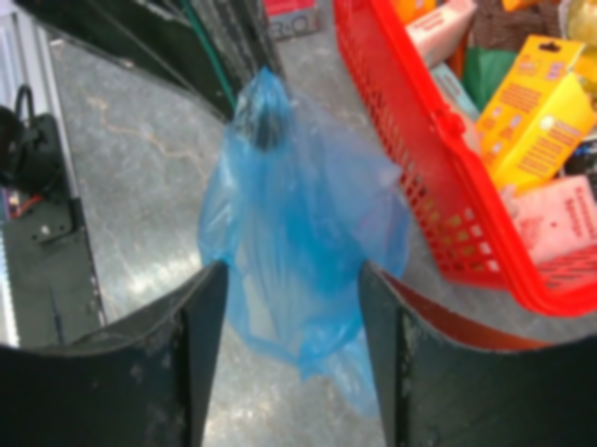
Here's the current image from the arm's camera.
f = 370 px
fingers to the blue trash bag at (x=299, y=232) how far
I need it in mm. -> 28 millimeters
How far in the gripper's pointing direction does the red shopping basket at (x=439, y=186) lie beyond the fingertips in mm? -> 163 millimeters
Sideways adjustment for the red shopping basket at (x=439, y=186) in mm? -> Right 138 millimeters
